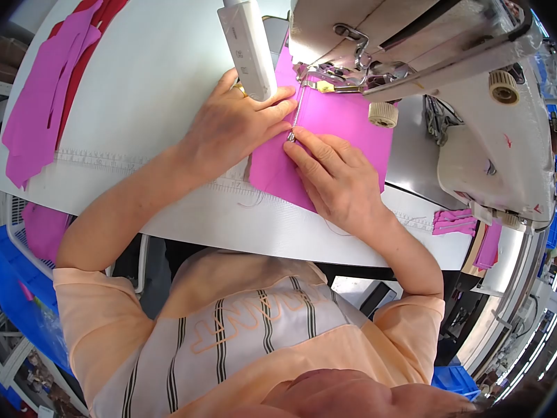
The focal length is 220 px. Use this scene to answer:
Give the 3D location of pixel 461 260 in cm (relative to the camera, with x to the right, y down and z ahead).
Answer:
(43.0, 11.7, 35.5)

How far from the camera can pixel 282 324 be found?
21.3 centimetres

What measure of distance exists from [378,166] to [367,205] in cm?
7.8

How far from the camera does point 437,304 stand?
229 millimetres

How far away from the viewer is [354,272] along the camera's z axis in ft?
1.903

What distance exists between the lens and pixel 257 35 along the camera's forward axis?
9.9 centimetres

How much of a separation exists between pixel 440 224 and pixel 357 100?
0.877 ft

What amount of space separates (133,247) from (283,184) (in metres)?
0.797

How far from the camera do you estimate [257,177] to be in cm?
22.4

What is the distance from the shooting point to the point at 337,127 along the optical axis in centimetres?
23.3

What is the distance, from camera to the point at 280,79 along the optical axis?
0.693 feet

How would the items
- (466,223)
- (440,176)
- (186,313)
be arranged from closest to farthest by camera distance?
(186,313), (440,176), (466,223)

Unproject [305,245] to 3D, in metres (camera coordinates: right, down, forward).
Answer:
(0.033, 0.045, 0.259)

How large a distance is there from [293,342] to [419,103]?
383 millimetres

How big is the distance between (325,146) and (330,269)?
1.444ft

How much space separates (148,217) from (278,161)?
0.149 metres

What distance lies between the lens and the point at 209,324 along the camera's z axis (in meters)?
0.187

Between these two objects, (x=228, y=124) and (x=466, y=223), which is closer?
(x=228, y=124)

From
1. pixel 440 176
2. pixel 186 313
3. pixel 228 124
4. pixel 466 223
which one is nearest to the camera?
pixel 228 124

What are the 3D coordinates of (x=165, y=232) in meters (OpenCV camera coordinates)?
(-0.130, 0.027, 0.220)

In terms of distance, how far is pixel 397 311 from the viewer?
10.29 inches

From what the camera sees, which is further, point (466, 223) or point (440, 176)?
point (466, 223)
